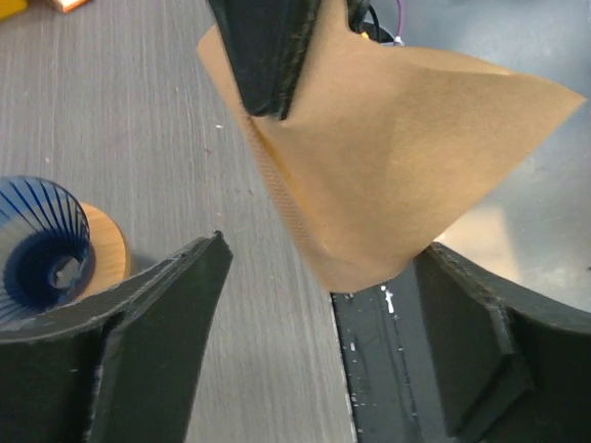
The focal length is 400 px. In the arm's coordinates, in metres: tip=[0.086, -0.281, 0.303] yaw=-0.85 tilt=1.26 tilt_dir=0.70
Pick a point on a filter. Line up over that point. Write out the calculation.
Filter: pixel (46, 254)
Going straight down, the gripper lands at: (319, 248)
Offset right in the picture ≈ -0.190 m
Offset up in the picture ≈ 0.032 m
Picture right, in the arm's axes = (cos(yaw), sin(yaw)) = (cos(-0.85), sin(-0.85)) = (0.660, -0.751)
Picture up, in the arm's axes = (-sin(yaw), cos(yaw)) = (0.751, 0.660)
Move = offset right × picture right + offset up × picture up = -0.190 × (0.660, -0.751) + 0.032 × (0.751, 0.660) = (-0.101, 0.164) m
Goal = tip + move = (0.086, -0.281) + (-0.101, 0.164) = (-0.015, -0.117) m
Length of the move = √((-0.101)² + 0.164²) = 0.193 m
Lined up before the move (within 0.02 m)? 0.193 ≥ 0.02, so no
